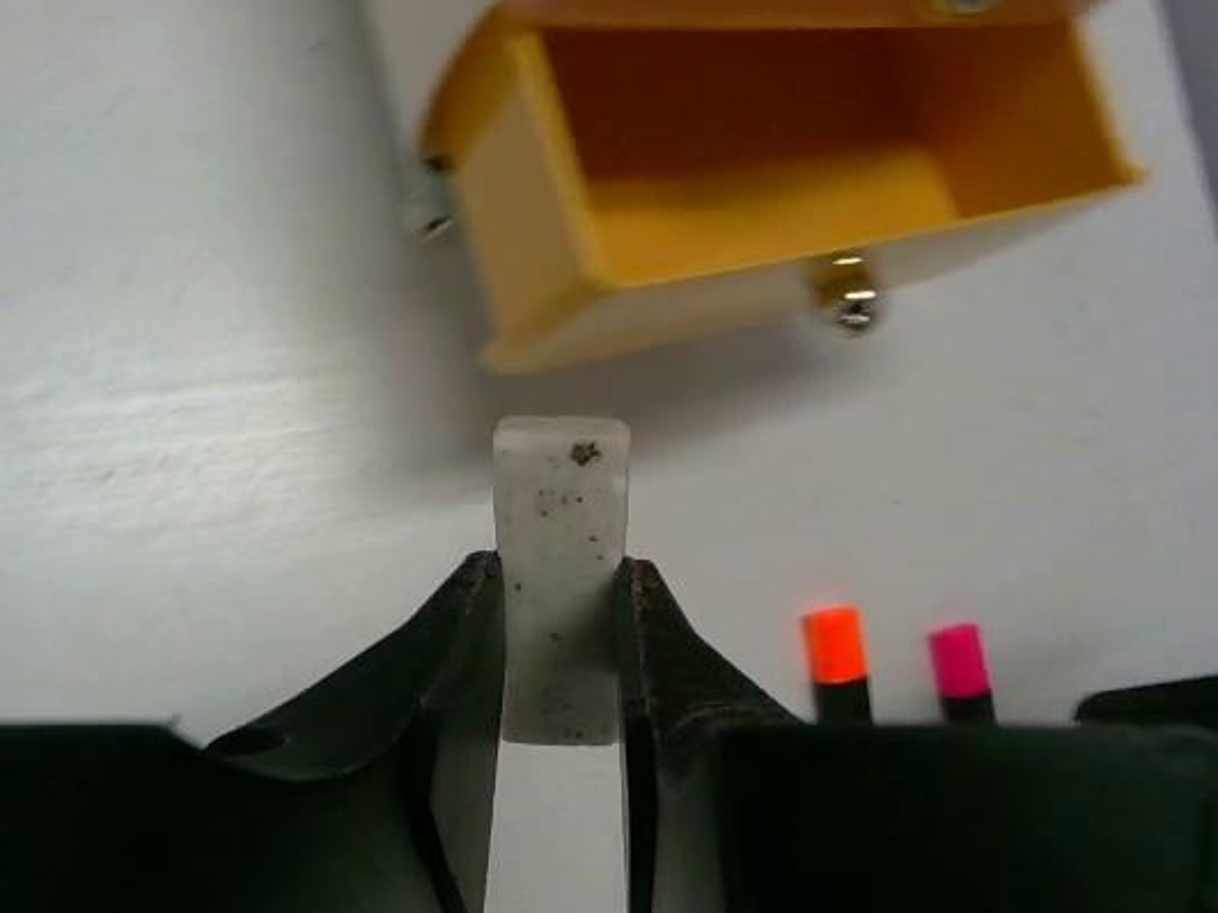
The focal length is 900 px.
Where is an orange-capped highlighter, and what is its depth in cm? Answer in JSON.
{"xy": [833, 629], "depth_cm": 42.1}
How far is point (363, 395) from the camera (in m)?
0.362
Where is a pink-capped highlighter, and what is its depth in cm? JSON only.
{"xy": [957, 650], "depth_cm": 45.1}
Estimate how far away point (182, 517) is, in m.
0.329
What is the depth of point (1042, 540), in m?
0.507
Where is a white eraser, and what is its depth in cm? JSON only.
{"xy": [558, 466], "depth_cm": 13.7}
